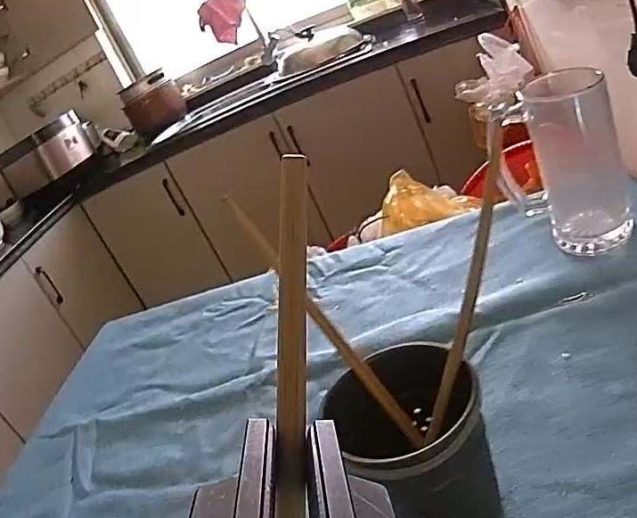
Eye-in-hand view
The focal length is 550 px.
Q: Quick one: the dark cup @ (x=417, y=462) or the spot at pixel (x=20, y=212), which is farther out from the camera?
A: the spot at pixel (x=20, y=212)
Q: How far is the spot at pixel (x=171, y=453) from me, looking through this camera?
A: 44.0 centimeters
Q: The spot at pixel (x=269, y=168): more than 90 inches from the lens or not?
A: no
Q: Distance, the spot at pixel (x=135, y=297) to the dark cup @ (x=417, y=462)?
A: 176.4 centimeters
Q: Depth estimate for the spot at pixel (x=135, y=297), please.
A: 185.0 centimeters
